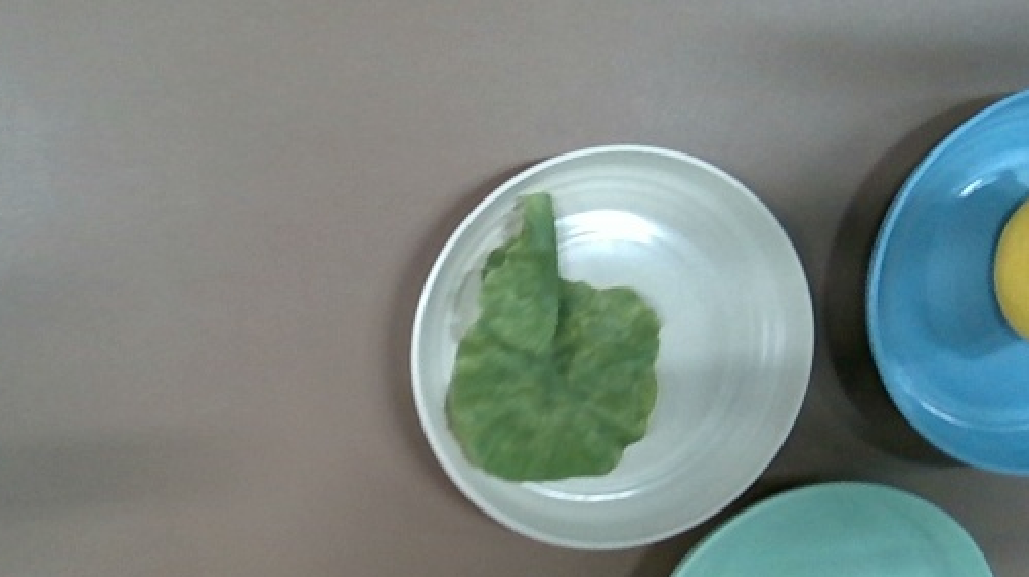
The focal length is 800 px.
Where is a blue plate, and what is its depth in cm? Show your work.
Position in the image: (964, 379)
Edges: (958, 127), (958, 459)
Apparent size = 459 - 127 = 332 px
True size ≈ 16.6 cm
Depth = focal length × true size / apparent size = 800 × 16.6 / 332 = 40.0 cm
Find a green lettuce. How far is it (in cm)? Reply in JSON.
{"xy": [551, 387], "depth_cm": 39.0}
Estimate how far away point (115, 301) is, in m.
0.385
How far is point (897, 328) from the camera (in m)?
0.401
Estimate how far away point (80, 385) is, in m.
0.391
